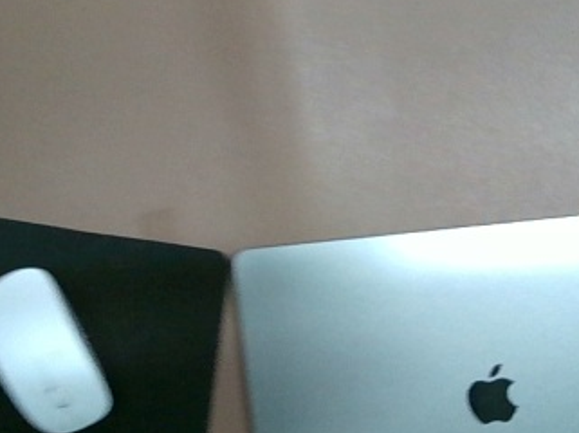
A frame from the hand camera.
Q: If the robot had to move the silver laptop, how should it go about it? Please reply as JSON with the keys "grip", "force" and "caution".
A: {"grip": "hold it by the edges and support it from underneath", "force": "gentle but firm", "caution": "keep it level and avoid pressing on or scratching the lid"}
Q: Range to the white mouse at (42,352)?
A: Approximately 444 mm.
Q: Depth estimate for the laptop at (493,379), please.
A: Approximately 429 mm.
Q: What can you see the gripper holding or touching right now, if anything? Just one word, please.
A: Nothing
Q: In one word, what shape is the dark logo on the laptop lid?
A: Apple
Q: I need the actual distance from point (511,67) to the white mouse at (42,352), not the on-screen one.
A: Approximately 343 mm.
